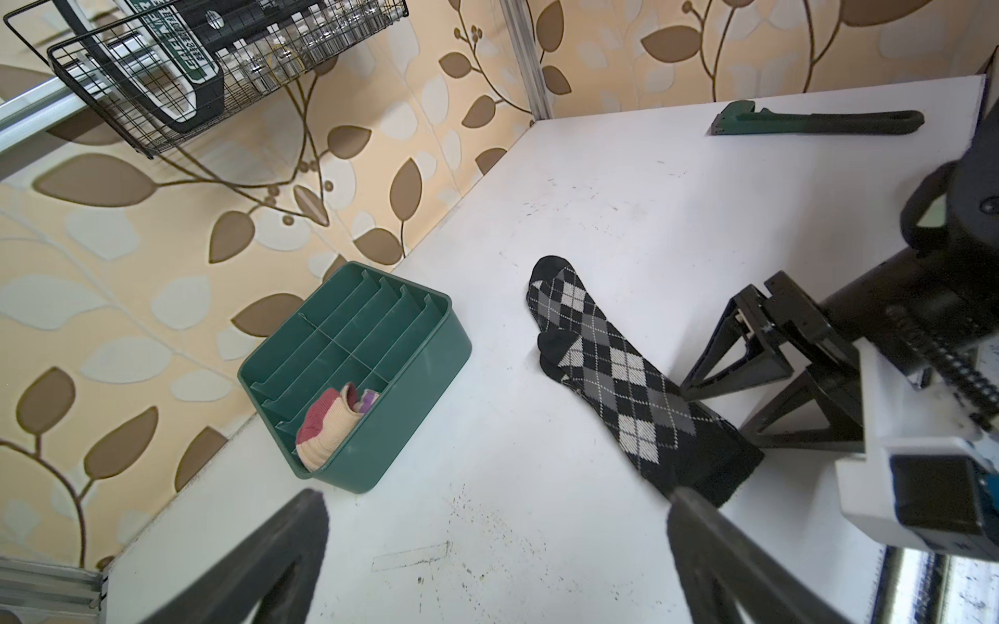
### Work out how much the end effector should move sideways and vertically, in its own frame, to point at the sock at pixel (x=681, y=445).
right by 16 cm / down by 14 cm

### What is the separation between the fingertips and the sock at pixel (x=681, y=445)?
27 cm

